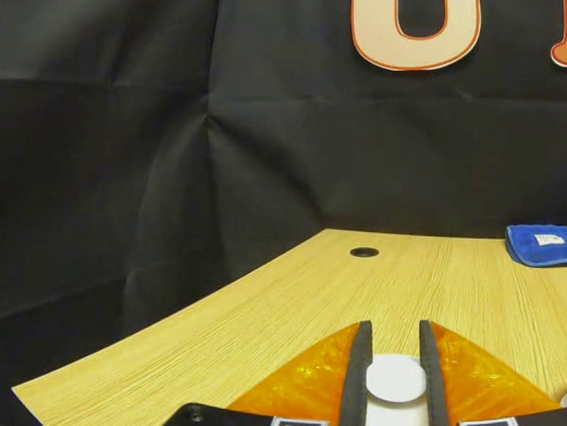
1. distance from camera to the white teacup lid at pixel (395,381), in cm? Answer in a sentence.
Seen from the camera, the white teacup lid at pixel (395,381) lies at a depth of 10.1 cm.
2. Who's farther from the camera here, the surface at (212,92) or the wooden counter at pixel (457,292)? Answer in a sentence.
Of the pair the surface at (212,92) and the wooden counter at pixel (457,292), the one farther out is the surface at (212,92).
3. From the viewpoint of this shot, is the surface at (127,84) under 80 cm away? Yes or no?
Yes
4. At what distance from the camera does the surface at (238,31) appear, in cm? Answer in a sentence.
The depth of the surface at (238,31) is 78.3 cm.
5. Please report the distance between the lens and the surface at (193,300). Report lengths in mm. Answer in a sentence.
The estimated depth of the surface at (193,300) from the camera is 845 mm.
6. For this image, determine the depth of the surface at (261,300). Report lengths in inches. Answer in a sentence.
From the viewpoint of this photo, the surface at (261,300) is 20.1 in away.
